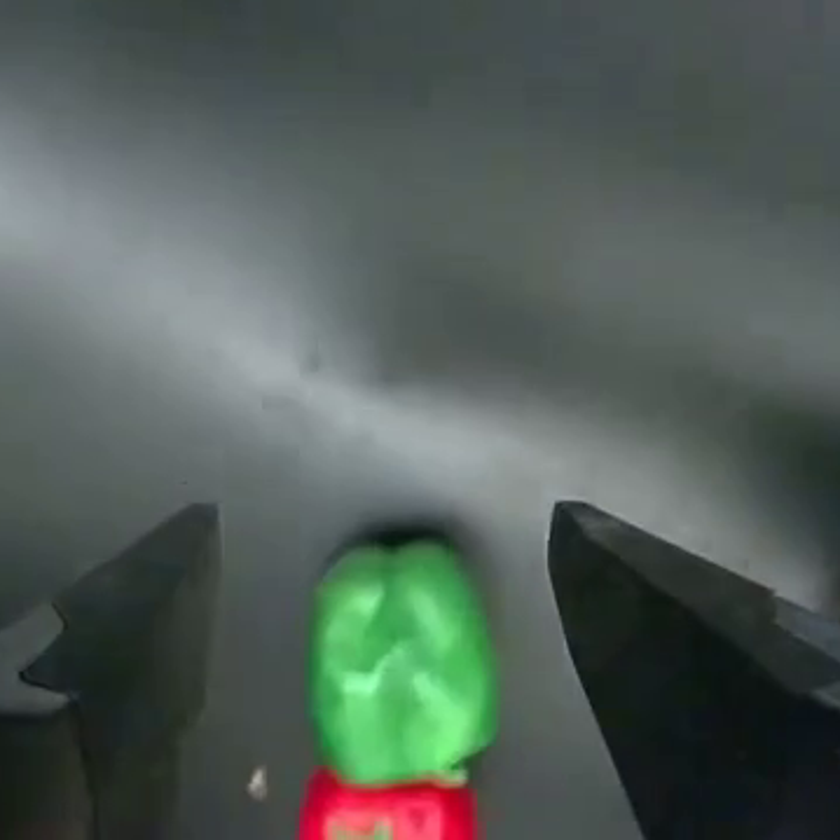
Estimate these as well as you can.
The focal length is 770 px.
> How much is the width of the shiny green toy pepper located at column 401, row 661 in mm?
about 65 millimeters
